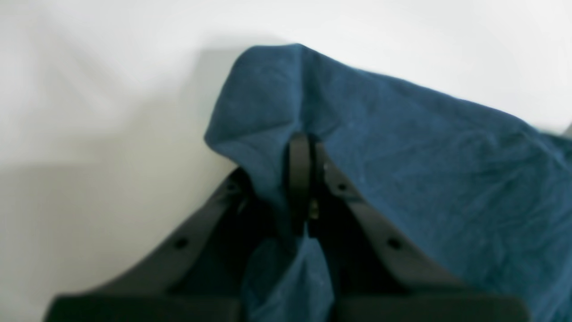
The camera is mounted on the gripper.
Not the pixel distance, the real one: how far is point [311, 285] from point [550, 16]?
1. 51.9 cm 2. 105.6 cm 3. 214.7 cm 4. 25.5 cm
4

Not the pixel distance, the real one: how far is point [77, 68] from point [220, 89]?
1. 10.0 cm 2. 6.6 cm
2

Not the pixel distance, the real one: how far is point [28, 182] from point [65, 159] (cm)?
1.8 cm

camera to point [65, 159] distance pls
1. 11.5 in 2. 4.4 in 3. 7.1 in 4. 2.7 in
2

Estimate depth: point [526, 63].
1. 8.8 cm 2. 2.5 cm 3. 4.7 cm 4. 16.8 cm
4

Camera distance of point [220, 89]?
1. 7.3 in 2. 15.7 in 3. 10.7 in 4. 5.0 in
4

